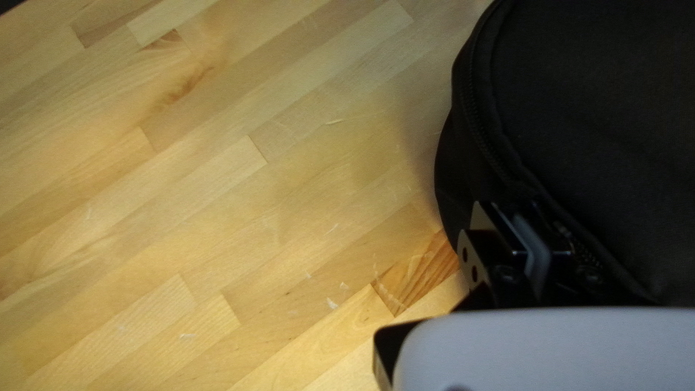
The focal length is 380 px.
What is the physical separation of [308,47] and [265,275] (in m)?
0.178

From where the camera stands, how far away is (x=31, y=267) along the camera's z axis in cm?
27.0

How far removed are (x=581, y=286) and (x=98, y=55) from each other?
360mm

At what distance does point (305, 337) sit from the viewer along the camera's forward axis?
252 mm

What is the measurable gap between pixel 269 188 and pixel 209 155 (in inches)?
2.08

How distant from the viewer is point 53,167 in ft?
0.938

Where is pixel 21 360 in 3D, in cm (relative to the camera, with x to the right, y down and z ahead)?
(-22.0, 10.7, 25.7)

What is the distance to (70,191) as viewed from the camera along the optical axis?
0.923 feet

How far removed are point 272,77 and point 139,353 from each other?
21.8cm

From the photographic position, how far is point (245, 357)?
0.251 m

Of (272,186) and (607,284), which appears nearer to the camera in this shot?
(607,284)

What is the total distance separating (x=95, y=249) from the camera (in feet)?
0.890

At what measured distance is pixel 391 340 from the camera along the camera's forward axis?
0.327 feet

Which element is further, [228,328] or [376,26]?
[376,26]

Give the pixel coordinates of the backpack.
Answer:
(601, 123)

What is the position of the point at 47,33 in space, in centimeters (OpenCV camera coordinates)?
(-24.4, -13.9, 31.1)

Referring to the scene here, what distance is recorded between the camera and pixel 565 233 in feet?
0.439

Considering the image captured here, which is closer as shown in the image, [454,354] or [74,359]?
[454,354]
